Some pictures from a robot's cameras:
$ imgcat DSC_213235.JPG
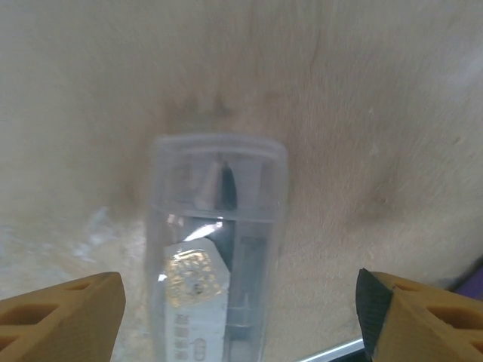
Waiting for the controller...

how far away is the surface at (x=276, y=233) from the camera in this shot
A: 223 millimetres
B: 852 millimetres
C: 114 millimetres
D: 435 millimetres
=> C
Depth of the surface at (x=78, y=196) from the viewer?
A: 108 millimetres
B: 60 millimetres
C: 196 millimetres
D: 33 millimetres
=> A
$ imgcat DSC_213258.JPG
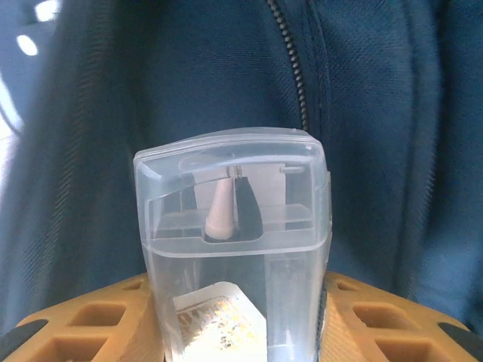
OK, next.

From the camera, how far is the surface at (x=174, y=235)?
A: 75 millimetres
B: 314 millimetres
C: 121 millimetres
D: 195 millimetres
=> A
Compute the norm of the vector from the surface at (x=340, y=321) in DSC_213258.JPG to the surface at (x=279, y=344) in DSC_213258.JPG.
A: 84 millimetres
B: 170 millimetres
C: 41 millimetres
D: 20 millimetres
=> D
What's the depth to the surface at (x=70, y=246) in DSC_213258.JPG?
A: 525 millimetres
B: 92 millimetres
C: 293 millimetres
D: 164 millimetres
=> B
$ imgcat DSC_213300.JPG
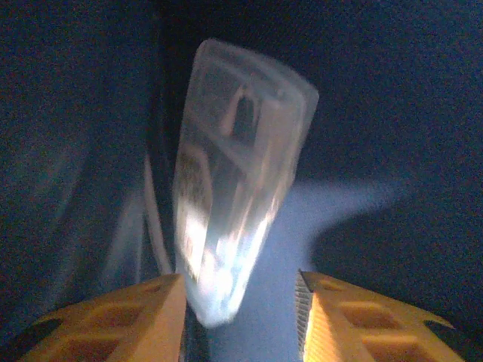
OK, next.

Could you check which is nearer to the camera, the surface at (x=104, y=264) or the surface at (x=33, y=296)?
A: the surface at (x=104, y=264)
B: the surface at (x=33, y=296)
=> B
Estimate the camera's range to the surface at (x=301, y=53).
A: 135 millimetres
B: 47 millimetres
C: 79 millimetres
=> C
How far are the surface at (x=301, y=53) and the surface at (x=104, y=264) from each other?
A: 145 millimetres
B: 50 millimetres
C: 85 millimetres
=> C
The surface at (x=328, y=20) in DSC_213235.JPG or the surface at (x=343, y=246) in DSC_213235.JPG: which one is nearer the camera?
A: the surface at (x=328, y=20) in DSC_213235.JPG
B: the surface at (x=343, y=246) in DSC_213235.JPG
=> A
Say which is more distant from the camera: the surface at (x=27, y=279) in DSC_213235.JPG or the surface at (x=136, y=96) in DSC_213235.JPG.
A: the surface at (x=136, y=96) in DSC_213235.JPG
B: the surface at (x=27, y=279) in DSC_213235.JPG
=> B
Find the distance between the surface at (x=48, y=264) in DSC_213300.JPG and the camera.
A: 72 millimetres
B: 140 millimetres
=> A
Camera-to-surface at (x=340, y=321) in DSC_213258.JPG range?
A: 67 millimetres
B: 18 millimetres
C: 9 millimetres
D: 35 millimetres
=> A
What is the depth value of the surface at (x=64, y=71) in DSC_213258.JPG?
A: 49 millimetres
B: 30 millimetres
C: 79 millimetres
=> C
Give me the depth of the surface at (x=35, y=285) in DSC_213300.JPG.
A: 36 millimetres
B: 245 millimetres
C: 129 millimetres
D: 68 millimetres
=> D
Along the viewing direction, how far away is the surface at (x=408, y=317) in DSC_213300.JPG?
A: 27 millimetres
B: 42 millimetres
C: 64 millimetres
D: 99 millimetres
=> C
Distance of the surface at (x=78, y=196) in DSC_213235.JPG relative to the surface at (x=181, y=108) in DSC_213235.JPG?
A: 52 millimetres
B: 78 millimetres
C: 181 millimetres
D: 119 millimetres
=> A
